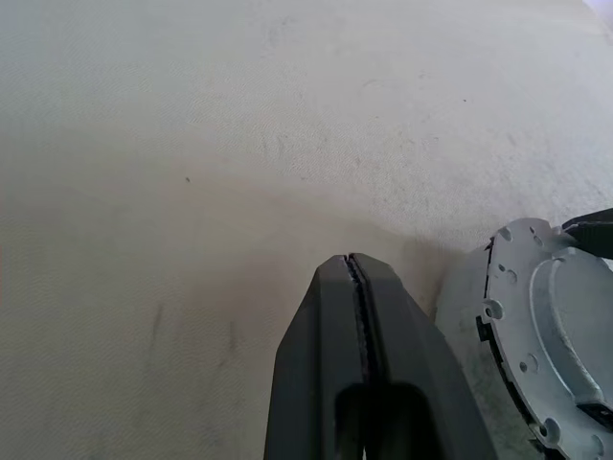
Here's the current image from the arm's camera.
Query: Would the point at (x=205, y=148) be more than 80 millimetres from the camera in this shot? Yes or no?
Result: Yes
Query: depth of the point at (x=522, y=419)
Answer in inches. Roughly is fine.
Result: 4
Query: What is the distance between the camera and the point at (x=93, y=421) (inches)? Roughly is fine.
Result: 3
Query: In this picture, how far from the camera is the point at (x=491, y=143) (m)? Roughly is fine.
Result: 0.22
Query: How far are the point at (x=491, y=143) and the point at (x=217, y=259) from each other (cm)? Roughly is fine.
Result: 18
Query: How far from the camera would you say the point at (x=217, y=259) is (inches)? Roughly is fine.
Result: 5
